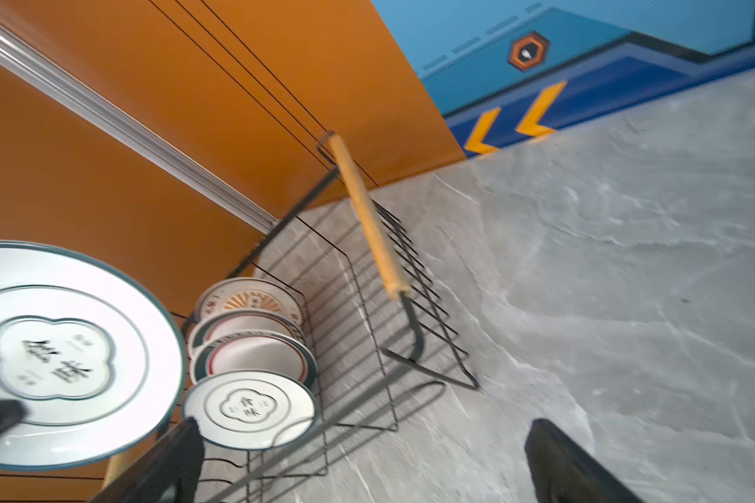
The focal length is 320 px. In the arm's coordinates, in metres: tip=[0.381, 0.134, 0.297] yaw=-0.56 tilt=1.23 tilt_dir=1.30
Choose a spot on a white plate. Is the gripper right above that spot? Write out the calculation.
White plate: at (45, 329)
Where the gripper would land: (574, 486)
Offset right in the image ≈ -0.237 m
Offset up in the image ≈ 0.079 m
Image right, in the arm's axes = (cos(yaw), sin(yaw)) = (cos(-0.56), sin(-0.56)) = (0.847, -0.531)
Image up, in the arm's axes = (-sin(yaw), cos(yaw)) = (0.531, 0.847)
Move = offset right × image right + offset up × image up = -0.237 × (0.847, -0.531) + 0.079 × (0.531, 0.847) = (-0.159, 0.193) m
Goal = tip + move = (0.381, 0.134) + (-0.159, 0.193) = (0.222, 0.327) m
Length of the move = √((-0.159)² + 0.193²) = 0.250 m
Lined up (within 0.02 m)? 0.250 ≥ 0.02, so no
